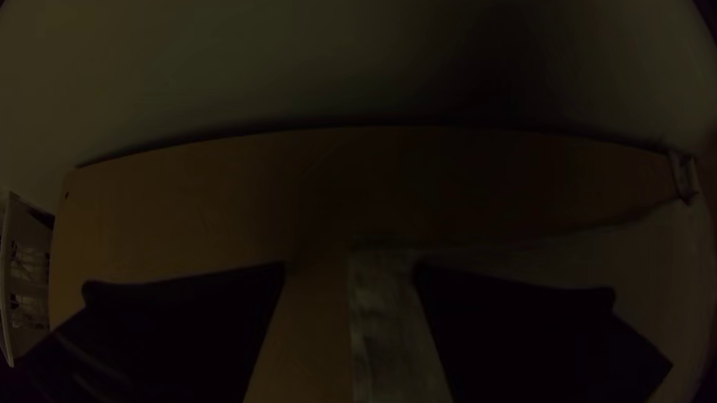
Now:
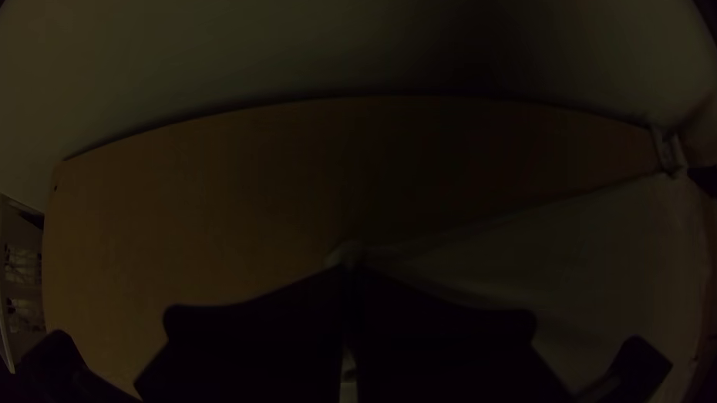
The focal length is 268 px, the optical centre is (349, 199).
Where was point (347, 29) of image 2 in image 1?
[382, 53]
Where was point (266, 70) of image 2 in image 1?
[293, 91]
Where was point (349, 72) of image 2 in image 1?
[381, 97]
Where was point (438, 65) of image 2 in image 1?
[472, 93]
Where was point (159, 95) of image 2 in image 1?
[177, 111]
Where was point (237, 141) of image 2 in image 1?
[261, 168]
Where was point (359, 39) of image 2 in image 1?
[394, 64]
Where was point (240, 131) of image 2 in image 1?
[265, 157]
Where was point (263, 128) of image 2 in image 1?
[290, 156]
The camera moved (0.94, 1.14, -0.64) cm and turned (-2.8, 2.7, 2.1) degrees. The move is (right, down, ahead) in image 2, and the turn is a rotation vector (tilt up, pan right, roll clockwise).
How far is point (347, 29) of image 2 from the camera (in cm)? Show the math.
In image 1: (382, 53)
Lens distortion: too large to triangulate
Estimated depth ≈ 12.5 cm
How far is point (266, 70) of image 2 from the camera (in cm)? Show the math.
In image 1: (293, 91)
Lens distortion: too large to triangulate
Estimated depth ≈ 14.5 cm
